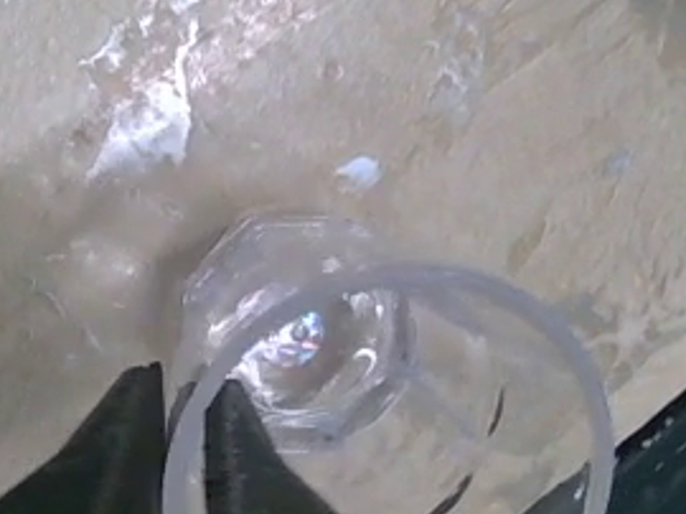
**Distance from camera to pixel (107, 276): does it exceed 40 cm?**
Nope.

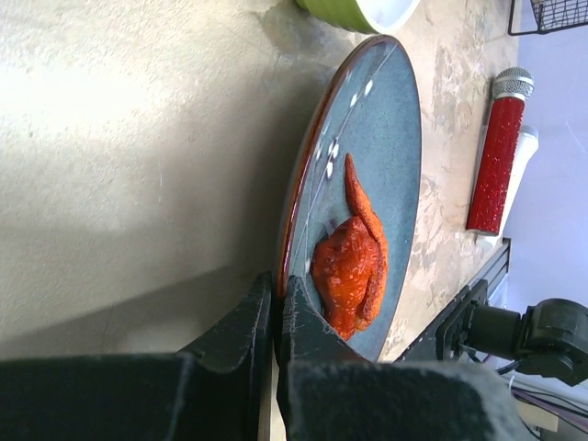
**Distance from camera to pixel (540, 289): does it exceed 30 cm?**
Yep.

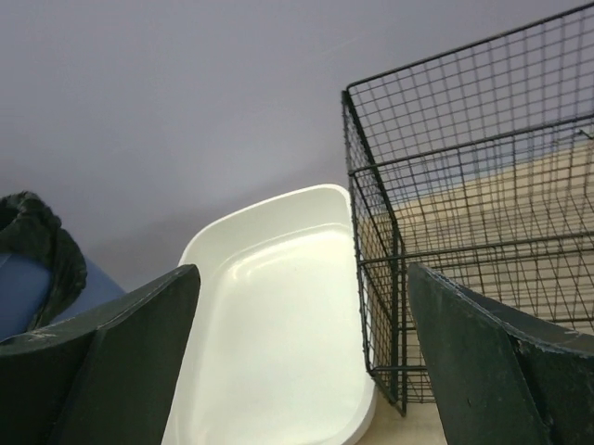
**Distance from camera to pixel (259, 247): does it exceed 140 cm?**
Nope.

